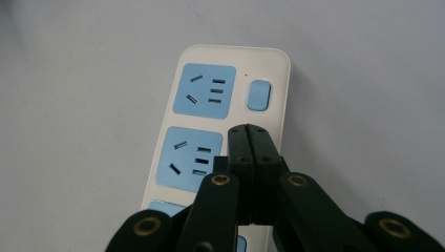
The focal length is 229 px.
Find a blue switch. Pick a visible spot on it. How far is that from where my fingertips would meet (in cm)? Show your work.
Where the fingertips would meet: pixel (240, 139), depth ≈ 11.2 cm
Blue switch: pixel (259, 95), depth ≈ 12.8 cm
Ahead = object depth - fingertip depth = 12.8 - 11.2 = 1.6 cm
Right of the fingertips ≈ 1.2 cm
Down from the fingertips ≈ -2.4 cm
Distance = √(ahead² + right² + down²) = √(1.6² + 1.2² + (-2.4)²) = 3.1 cm
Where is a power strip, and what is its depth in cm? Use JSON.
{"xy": [210, 142], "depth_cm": 12.7}
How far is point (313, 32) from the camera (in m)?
0.16
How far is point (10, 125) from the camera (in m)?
0.20
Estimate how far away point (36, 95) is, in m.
0.20
